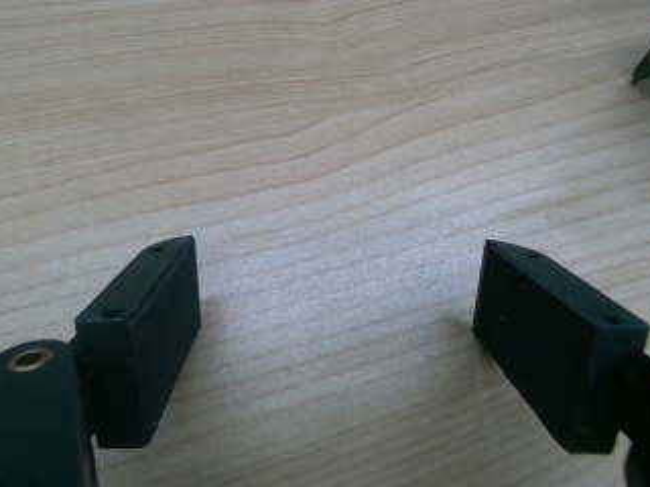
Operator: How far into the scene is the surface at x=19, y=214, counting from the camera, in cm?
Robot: 11.8 centimetres.
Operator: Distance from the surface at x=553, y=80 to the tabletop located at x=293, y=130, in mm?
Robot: 96 millimetres.
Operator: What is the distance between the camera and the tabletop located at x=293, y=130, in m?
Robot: 0.140 metres.
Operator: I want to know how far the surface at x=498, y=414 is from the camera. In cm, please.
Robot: 10.4 centimetres.
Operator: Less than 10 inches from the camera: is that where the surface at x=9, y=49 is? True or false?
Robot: True.
